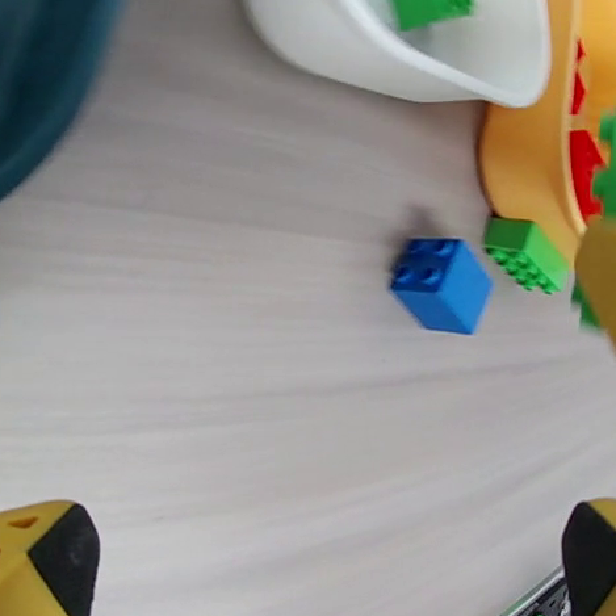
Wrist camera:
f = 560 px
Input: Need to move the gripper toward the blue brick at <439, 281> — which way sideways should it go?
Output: right
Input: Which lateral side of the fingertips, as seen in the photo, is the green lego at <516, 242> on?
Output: right
